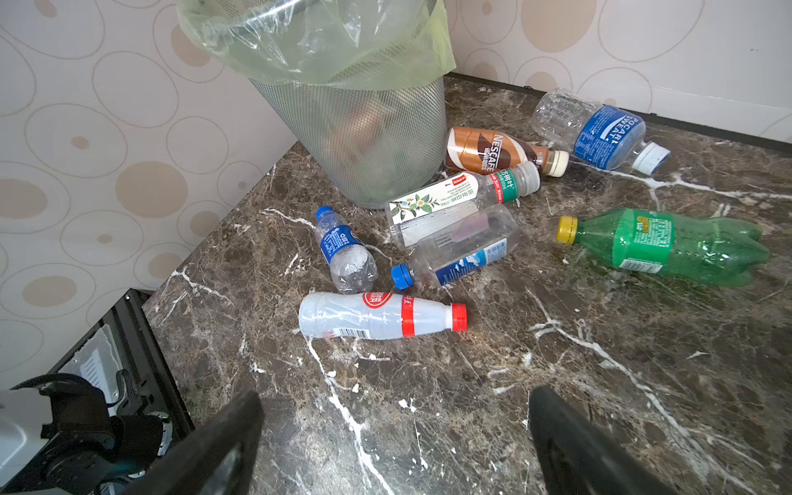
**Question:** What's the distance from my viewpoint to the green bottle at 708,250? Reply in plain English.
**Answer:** The camera is 25.6cm from the green bottle at 708,250.

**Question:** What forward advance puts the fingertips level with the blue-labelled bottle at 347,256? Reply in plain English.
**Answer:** Roughly 25.8cm ahead of the tips.

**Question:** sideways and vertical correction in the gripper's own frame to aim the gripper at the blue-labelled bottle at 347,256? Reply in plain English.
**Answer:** Aligning the claw with the blue-labelled bottle at 347,256 in the end effector's frame takes 5.9cm left and 9.0cm down.

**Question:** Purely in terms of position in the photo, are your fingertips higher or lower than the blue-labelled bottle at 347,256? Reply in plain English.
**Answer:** In the photo, the fingertips appear lower than the blue-labelled bottle at 347,256.

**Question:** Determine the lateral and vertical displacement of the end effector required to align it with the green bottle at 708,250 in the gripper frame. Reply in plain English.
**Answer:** Aligning the claw with the green bottle at 708,250 in gripper coordinates takes 29.2cm right and 3.2cm down.

